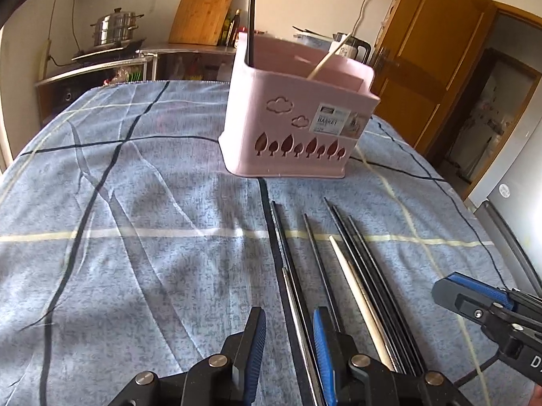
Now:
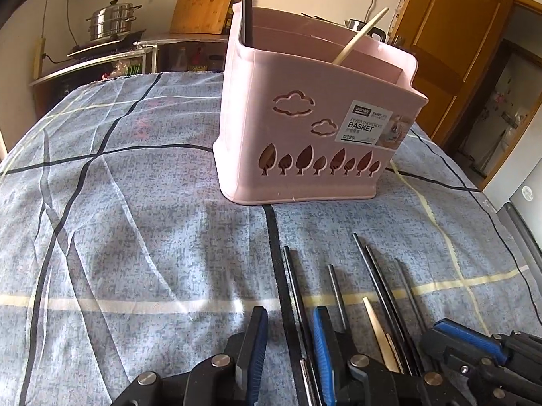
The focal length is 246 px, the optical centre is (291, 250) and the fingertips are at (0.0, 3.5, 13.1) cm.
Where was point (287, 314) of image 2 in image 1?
[273, 241]
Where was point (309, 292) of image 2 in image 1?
[289, 228]
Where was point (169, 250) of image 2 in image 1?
[191, 200]
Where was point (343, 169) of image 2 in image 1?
[316, 153]
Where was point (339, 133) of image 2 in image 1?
[312, 126]
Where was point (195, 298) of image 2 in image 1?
[210, 227]
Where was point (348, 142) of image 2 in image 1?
[319, 133]
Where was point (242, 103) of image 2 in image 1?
[245, 104]
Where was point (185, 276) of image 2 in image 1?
[202, 215]
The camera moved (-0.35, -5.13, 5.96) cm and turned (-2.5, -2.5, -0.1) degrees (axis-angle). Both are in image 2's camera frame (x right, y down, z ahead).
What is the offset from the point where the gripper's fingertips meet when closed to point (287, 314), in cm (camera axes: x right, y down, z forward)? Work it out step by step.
Match in image 1: (273, 241)
Lens distortion: small
Corrected for the turn = (273, 241) rotated by (2.5, 2.5, 0.1) degrees = (284, 230)
Parallax in y = 230 - 314 = -84 px
Pixels from centre = 230 - 250 = -20 px
Depth = (focal length * move down - pixels from centre * move ahead) / parallax = (246 * (-5.13) - (-20) * 5.96) / (-84) = (-1261.98 - (-119.2)) / (-84) = -1142.78 / (-84) = 13.6 cm
Right of the camera = (x - centre x) * depth / focal length = (287 - 291) * 13.6 / 246 = -0.2 cm
Down from the camera = (y - centre y) * depth / focal length = (314 - 250) * 13.6 / 246 = 3.5 cm
From the fingertips = (right, down, depth) - fingertips = (-0.2, 3.5, 13.6) - (0.0, 3.5, 13.1) = (-0.2, 0.0, 0.5) cm
Between the fingers? yes
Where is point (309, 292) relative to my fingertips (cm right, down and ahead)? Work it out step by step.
Match in image 1: (289, 228)
Lens distortion: small
Corrected for the turn = (289, 228) rotated by (2.5, 2.5, 0.1) degrees = (300, 217)
Parallax in y = 217 - 292 = -75 px
Pixels from centre = 217 - 250 = -33 px
Depth = (focal length * move down - pixels from centre * move ahead) / parallax = (246 * (-5.13) - (-33) * 5.96) / (-75) = (-1261.98 - (-196.68)) / (-75) = -1065.3 / (-75) = 14.2 cm
Right of the camera = (x - centre x) * depth / focal length = (309 - 291) * 14.2 / 246 = 1.0 cm
Down from the camera = (y - centre y) * depth / focal length = (292 - 250) * 14.2 / 246 = 2.4 cm
From the fingertips = (right, down, depth) - fingertips = (1.0, 2.4, 14.2) - (0.0, 3.5, 13.1) = (1.0, -1.1, 1.1) cm
Between the fingers? maybe
